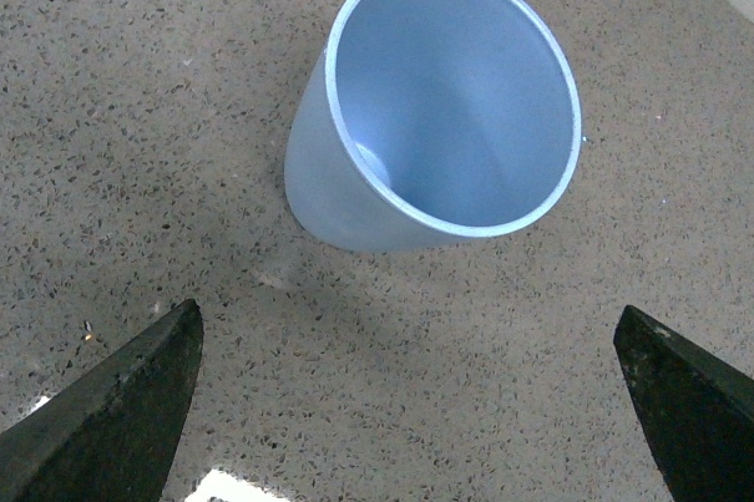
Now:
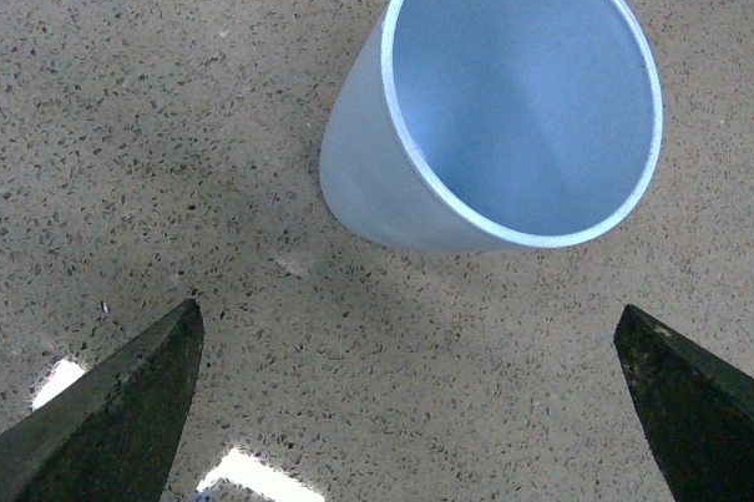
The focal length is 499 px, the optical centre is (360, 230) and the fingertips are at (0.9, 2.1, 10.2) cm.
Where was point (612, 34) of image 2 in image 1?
[533, 47]
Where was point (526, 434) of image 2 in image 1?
[497, 418]
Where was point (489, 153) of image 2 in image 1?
[436, 159]
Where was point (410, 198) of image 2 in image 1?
[365, 204]
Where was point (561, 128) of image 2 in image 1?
[499, 132]
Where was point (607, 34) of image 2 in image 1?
[529, 48]
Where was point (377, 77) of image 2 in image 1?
[323, 97]
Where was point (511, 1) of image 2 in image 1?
[444, 24]
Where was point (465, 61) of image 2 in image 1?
[408, 78]
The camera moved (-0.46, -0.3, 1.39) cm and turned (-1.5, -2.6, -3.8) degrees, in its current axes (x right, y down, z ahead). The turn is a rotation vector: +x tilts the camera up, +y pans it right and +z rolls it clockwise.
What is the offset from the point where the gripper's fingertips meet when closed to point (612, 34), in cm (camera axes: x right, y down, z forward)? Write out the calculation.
Match in image 1: (533, 47)
Lens distortion: small
Without the rotation = (533, 47) rotated by (1.5, 2.6, 3.8) degrees = (573, 42)
Shift in x = 573 - 612 = -39 px
Pixels from centre = 573 - 360 = 213 px
Depth = (focal length * move right - pixels from centre * move ahead) / shift = (499 * (-0.46) - 213 * 1.39) / (-39) = (-229.54 - 296.07) / (-39) = -525.61 / (-39) = 13.5 cm
Right of the camera = (x - centre x) * depth / focal length = (612 - 360) * 13.5 / 499 = 6.8 cm
Down from the camera = (y - centre y) * depth / focal length = (34 - 230) * 13.5 / 499 = -5.3 cm
Offset = (right, down, depth) - fingertips = (6.8, -5.3, 13.5) - (0.9, 2.1, 10.2) = (5.9, -7.4, 3.3) cm
Would closing now pinch that exact spot? no
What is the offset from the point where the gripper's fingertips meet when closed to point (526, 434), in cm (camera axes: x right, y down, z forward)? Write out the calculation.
Match in image 1: (497, 418)
Lens distortion: small, but the shift is too small to rely on once the turn is undone
Depth ~ 22.3 cm
Right of the camera = (x - centre x) * depth / focal length = (526 - 360) * 22.3 / 499 = 7.4 cm
Down from the camera = (y - centre y) * depth / focal length = (434 - 230) * 22.3 / 499 = 9.1 cm
Offset = (right, down, depth) - fingertips = (7.4, 9.1, 22.3) - (0.9, 2.1, 10.2) = (6.5, 7.0, 12.1) cm
Would closing now pinch that exact spot? no
